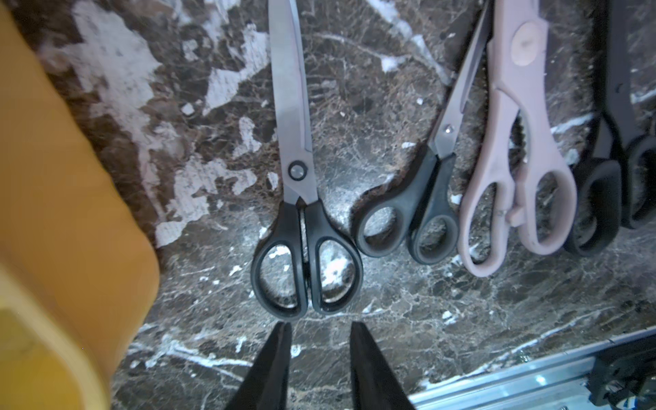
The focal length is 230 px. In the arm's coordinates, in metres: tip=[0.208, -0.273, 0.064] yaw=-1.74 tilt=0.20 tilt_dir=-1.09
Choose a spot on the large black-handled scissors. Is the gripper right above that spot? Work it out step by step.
Large black-handled scissors: pixel (298, 169)
Going straight down, the gripper lands at: (310, 271)
Gap right in the picture ≈ -0.005 m
Gap up in the picture ≈ 0.056 m
Picture right, in the arm's axes = (cos(yaw), sin(yaw)) = (cos(-1.74), sin(-1.74)) = (-0.168, -0.986)
Picture up, in the arm's axes = (-sin(yaw), cos(yaw)) = (0.986, -0.168)
Move = gap right × picture right + gap up × picture up = -0.005 × (-0.168, -0.986) + 0.056 × (0.986, -0.168) = (0.056, -0.004) m
Target = tip + move = (0.208, -0.273) + (0.056, -0.004) = (0.264, -0.277) m
Distance to move = √(0.056² + (-0.004)²) = 0.056 m
Lined up (within 0.02 m)? 0.056 ≥ 0.02, so no
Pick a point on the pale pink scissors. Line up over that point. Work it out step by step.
Pale pink scissors: pixel (542, 146)
Going straight down, the gripper lands at: (310, 271)
Gap right in the picture ≈ 0.127 m
Gap up in the picture ≈ 0.064 m
Picture right, in the arm's axes = (cos(yaw), sin(yaw)) = (cos(-1.74), sin(-1.74)) = (-0.168, -0.986)
Picture up, in the arm's axes = (-sin(yaw), cos(yaw)) = (0.986, -0.168)
Move = gap right × picture right + gap up × picture up = 0.127 × (-0.168, -0.986) + 0.064 × (0.986, -0.168) = (0.042, -0.136) m
Target = tip + move = (0.208, -0.273) + (0.042, -0.136) = (0.250, -0.409) m
Distance to move = √(0.042² + (-0.136)²) = 0.142 m
Lined up before the move (within 0.02 m)? 0.142 ≥ 0.02, so no
